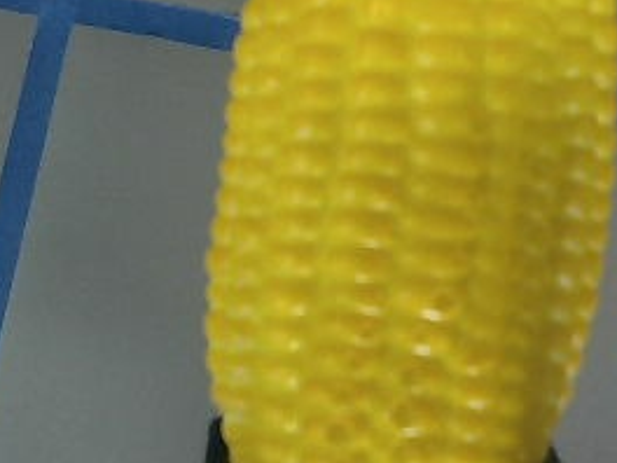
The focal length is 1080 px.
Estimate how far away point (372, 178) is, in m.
0.13
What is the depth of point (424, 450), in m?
0.13
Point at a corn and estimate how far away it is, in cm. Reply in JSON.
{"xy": [417, 171], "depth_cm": 13.2}
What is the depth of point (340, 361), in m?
0.13
